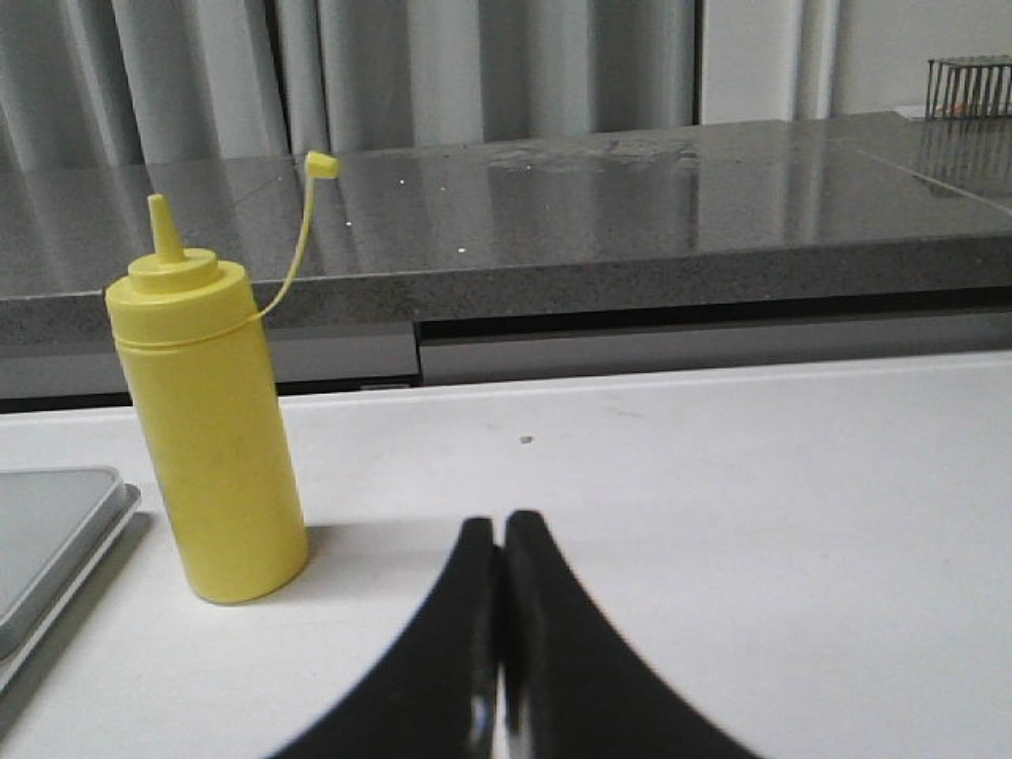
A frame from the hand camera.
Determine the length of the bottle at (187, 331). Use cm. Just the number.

19.9

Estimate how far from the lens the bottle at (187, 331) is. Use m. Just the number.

0.335

